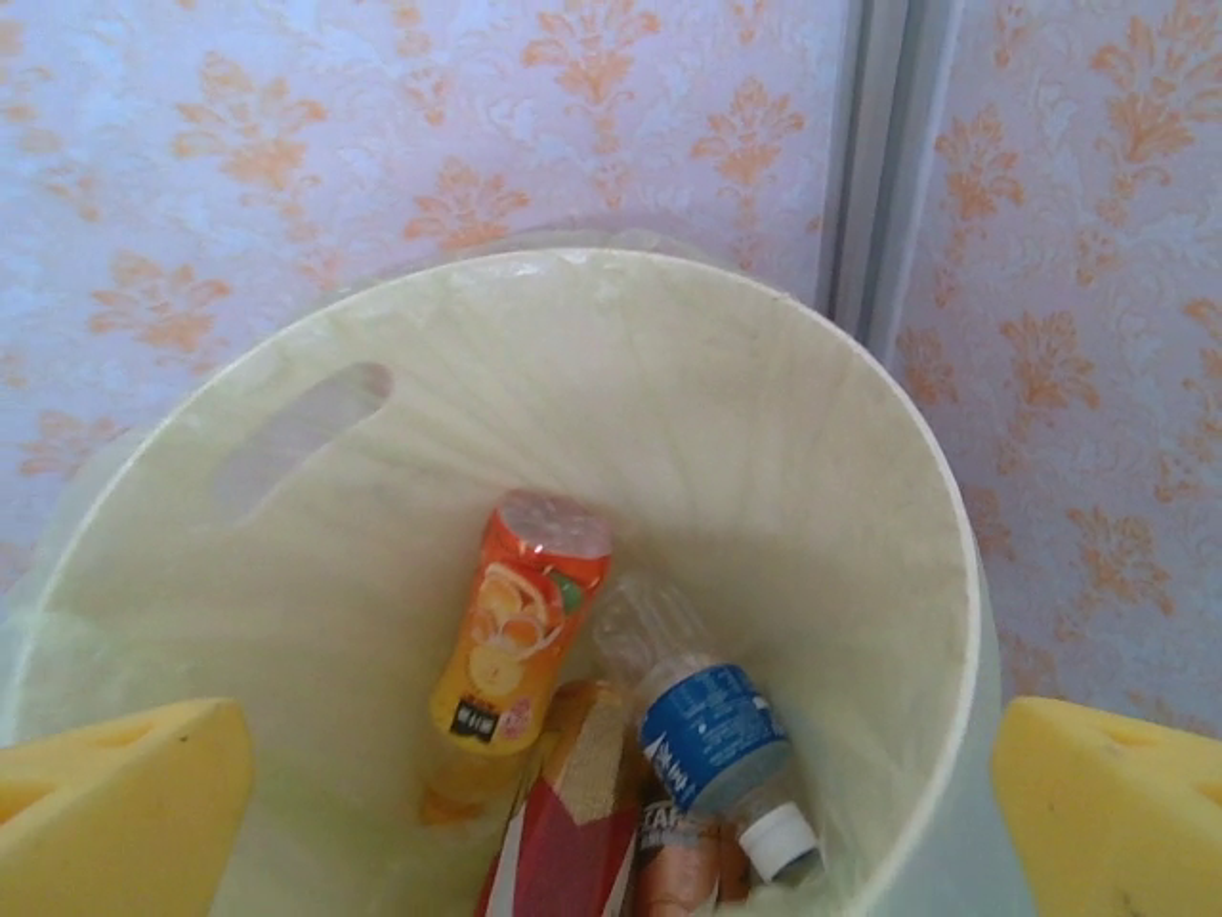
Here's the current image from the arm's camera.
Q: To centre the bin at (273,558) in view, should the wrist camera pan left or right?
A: left
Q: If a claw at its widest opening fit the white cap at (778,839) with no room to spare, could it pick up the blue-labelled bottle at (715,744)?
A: no
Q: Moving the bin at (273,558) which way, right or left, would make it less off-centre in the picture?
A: right
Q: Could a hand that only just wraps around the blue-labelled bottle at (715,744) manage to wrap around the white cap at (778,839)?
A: yes
